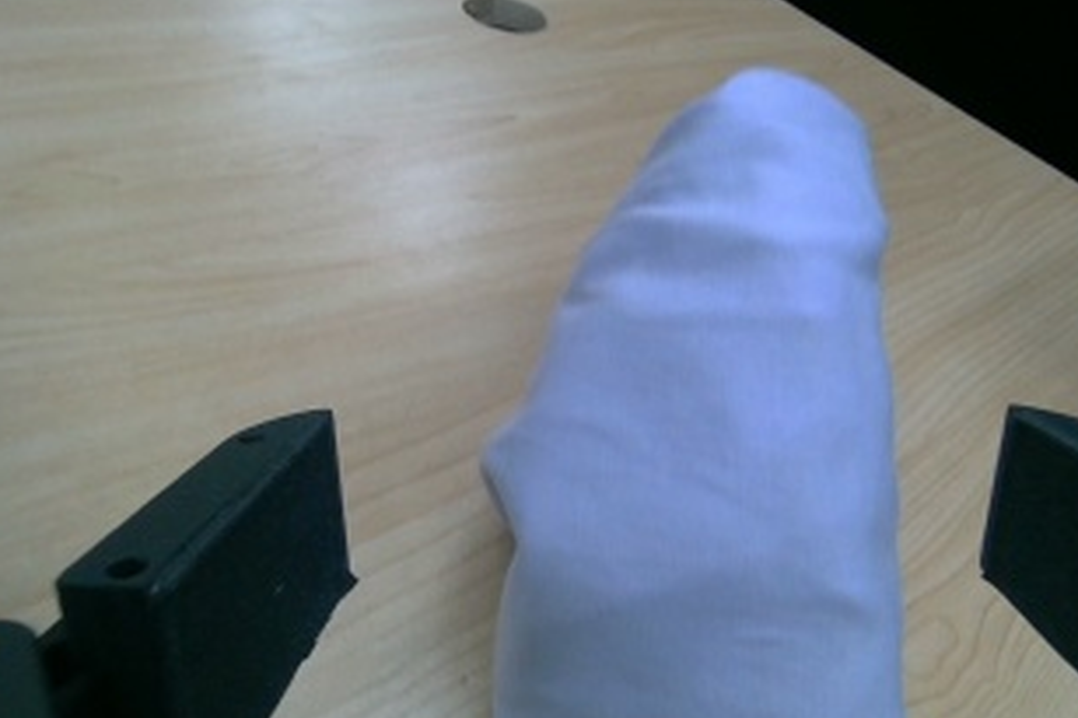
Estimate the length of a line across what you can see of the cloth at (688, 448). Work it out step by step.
Actual span ≈ 8.1 cm
Edge pixels: (484, 457), (893, 441)
Apparent span = √((893 - 484)² + (457 - 441)²) = 409 px
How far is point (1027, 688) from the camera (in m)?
0.21
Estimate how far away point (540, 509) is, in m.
0.14
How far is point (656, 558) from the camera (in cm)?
13.5
